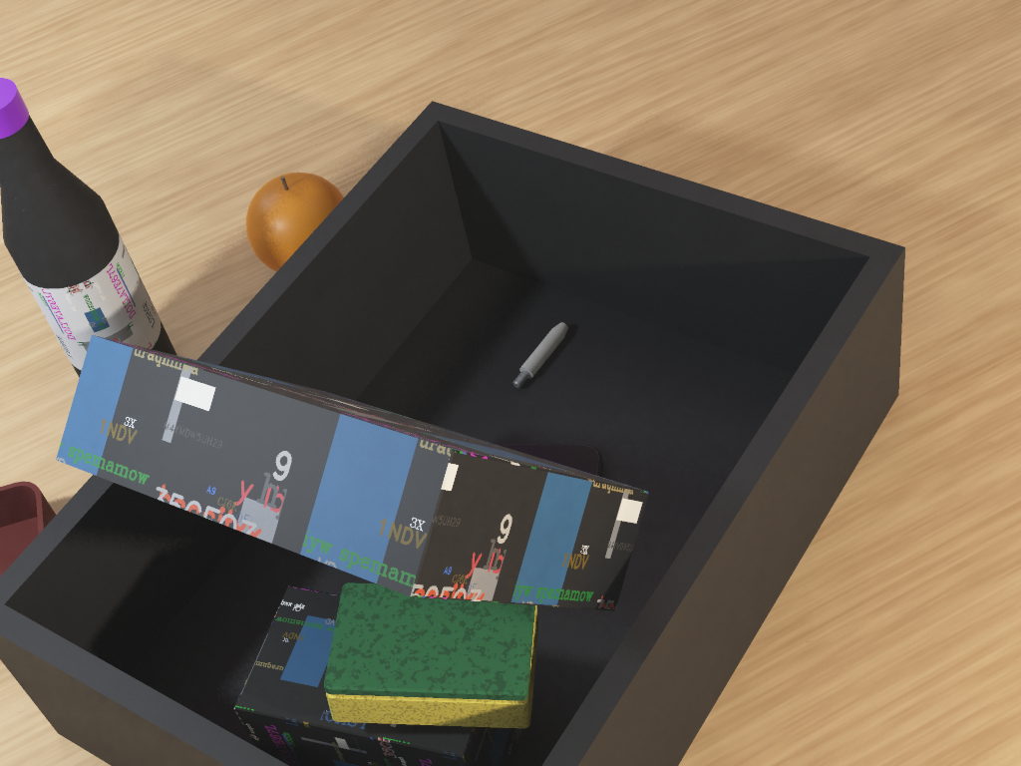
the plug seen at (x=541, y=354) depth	95.9 cm
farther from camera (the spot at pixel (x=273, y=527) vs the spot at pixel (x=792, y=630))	the spot at pixel (x=792, y=630)
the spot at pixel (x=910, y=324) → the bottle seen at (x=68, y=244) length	48.6 cm
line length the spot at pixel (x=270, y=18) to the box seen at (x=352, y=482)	70.5 cm
